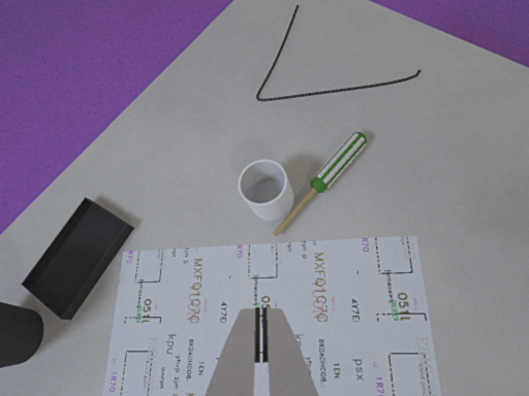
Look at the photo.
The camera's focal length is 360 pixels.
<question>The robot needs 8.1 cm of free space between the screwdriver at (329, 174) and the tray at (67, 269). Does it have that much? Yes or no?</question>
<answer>yes</answer>
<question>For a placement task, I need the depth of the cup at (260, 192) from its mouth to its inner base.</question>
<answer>roughly 4.3 cm</answer>
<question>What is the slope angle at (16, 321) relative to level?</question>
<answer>roughly 84°</answer>
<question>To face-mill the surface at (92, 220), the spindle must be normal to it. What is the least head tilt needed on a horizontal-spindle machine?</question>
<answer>roughly 90°</answer>
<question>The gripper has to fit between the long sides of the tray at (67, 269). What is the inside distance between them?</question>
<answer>roughly 6.5 cm</answer>
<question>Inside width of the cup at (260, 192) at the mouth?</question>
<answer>roughly 4.2 cm</answer>
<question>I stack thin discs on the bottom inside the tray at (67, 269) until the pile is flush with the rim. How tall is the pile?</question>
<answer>roughly 1.3 cm</answer>
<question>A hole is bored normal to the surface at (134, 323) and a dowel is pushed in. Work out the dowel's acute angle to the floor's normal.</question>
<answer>roughly 0°</answer>
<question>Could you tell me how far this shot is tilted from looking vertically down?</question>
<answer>roughly 25°</answer>
